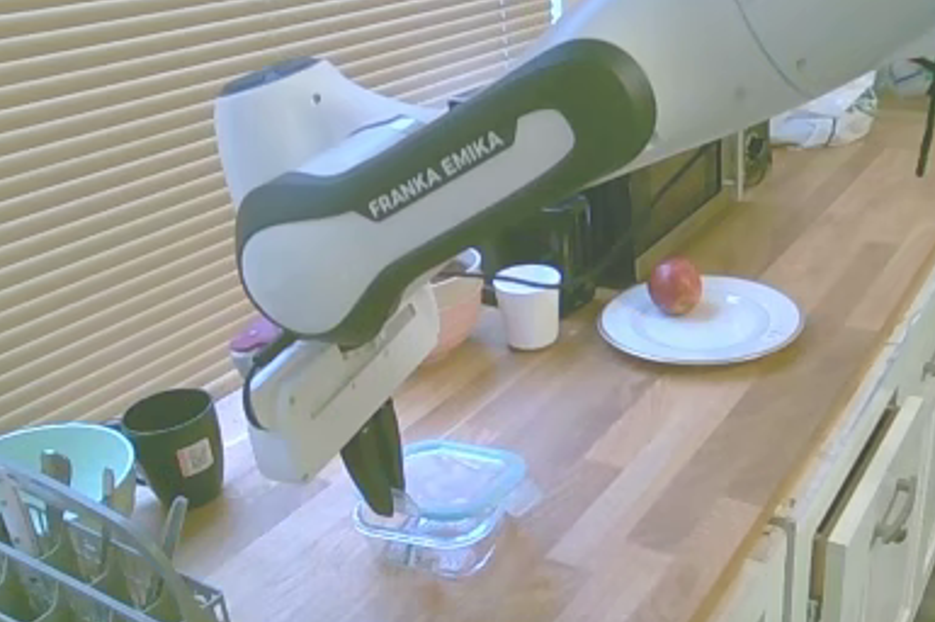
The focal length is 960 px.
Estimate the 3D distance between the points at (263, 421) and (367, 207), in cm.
21.4
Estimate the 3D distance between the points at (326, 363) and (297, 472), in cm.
7.6
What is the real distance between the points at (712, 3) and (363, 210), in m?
0.19
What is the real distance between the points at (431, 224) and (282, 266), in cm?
8.7
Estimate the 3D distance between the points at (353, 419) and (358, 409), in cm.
0.8
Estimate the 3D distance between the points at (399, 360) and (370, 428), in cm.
5.6
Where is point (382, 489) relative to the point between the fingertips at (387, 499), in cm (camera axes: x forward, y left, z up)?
-2.5, -0.1, 1.2
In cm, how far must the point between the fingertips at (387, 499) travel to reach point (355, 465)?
5.1
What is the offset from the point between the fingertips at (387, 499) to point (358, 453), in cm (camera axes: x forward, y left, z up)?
-4.9, 1.3, 4.3
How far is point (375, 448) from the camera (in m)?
0.73
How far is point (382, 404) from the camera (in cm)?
73.4
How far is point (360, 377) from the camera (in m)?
0.69
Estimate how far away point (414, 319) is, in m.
0.75
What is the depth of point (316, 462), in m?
0.66
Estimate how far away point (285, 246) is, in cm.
49.5
